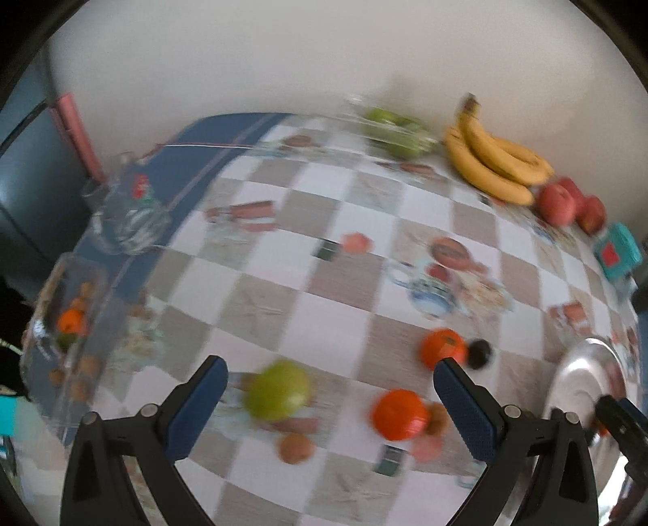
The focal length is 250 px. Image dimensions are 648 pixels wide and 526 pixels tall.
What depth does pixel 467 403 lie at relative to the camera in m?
0.074

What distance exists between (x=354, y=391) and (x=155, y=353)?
194mm

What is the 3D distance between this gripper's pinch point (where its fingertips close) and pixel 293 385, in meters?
0.049

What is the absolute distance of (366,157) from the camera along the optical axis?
13.31 inches

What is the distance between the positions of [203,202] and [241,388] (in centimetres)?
24.5

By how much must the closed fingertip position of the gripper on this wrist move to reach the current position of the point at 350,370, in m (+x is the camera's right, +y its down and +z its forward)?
(0.018, 0.035, 0.063)

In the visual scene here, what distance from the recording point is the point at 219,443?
161mm

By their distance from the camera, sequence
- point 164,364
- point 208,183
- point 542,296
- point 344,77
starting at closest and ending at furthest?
point 164,364 < point 542,296 < point 208,183 < point 344,77

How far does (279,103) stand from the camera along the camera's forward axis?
422mm

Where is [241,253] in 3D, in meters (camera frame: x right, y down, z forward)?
(-0.092, -0.033, 0.251)

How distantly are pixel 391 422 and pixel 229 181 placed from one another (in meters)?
0.335

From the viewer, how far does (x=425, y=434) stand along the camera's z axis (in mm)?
164

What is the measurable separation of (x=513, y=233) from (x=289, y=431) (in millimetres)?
349

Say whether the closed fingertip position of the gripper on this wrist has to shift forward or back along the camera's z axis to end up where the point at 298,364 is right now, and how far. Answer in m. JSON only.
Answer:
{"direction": "forward", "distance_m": 0.066}

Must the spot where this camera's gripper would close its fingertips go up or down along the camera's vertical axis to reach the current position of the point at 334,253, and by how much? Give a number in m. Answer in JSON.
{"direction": "up", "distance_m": 0.067}

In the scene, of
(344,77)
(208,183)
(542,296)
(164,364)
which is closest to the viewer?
(164,364)

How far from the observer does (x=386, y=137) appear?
1.026 feet

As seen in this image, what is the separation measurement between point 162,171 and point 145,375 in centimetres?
36.6

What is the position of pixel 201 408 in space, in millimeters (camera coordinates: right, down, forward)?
(-48, 47, 77)

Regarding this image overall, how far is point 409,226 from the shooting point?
0.267 metres

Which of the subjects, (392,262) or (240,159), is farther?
(240,159)

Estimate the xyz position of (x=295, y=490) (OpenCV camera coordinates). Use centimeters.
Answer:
(-2.6, 16.1, 14.4)

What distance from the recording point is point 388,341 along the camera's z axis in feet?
0.675

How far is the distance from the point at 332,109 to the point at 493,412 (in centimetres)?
52.7

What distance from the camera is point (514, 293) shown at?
0.223 metres

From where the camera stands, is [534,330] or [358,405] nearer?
[358,405]
